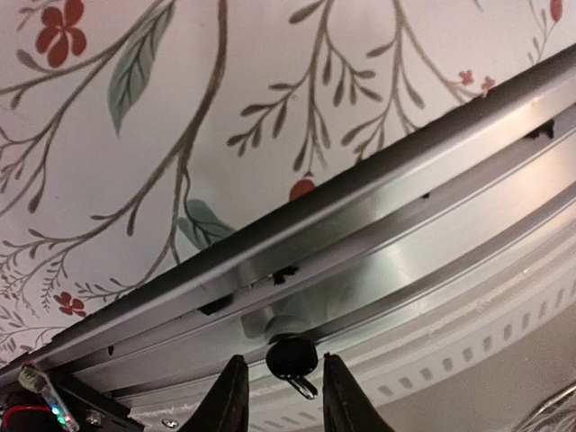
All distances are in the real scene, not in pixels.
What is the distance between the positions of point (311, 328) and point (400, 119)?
74mm

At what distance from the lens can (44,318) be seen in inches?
3.84

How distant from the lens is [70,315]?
95mm

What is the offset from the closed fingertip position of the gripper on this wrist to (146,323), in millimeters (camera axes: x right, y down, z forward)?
(-49, -12, 2)

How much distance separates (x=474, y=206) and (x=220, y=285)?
7.7cm

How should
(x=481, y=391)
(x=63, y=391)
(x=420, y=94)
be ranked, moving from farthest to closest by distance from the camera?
(x=481, y=391)
(x=63, y=391)
(x=420, y=94)

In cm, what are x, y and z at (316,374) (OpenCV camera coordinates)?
(1.3, 6.7, 11.4)

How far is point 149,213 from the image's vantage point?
0.073m

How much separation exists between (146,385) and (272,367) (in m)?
0.080

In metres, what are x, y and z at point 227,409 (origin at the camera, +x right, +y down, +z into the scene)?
(-0.014, 0.048, 0.063)

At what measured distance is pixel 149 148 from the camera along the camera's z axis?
2.52 inches

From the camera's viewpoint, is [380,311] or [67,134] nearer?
[67,134]

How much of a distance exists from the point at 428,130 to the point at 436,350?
0.314ft

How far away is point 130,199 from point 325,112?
0.051 m

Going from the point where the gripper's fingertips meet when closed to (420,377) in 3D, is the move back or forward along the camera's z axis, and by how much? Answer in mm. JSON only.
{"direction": "forward", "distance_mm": 32}

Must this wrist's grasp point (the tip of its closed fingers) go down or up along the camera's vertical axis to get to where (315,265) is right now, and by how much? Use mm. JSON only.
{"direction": "up", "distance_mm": 37}

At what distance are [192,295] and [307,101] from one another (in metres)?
0.065

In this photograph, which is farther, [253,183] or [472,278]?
[472,278]

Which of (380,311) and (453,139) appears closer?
(453,139)

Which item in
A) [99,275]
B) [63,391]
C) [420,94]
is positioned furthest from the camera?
[63,391]

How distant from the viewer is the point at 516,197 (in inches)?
2.95

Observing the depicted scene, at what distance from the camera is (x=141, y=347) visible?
0.106 meters

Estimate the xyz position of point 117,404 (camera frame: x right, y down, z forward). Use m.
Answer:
(-0.100, 0.114, 0.139)

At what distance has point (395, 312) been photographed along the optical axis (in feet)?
0.320

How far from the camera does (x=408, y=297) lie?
0.096 metres

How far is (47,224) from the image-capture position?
2.89 inches

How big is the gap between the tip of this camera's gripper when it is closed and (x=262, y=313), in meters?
0.021
